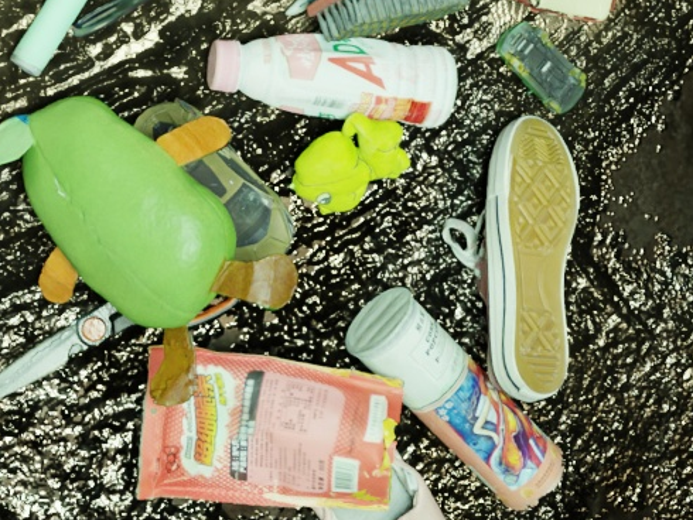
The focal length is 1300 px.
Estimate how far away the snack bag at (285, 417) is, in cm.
103.7
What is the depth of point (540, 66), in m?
1.10
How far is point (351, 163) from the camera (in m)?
1.04
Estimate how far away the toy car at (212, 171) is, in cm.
101.9
